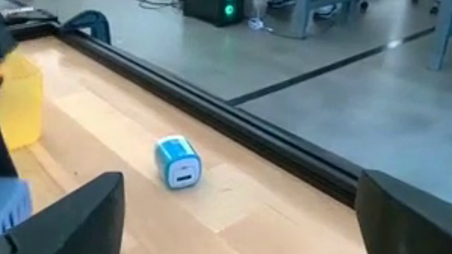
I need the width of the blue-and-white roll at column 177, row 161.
About 3.5 cm across.
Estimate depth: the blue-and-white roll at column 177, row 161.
That's 38.1 cm.
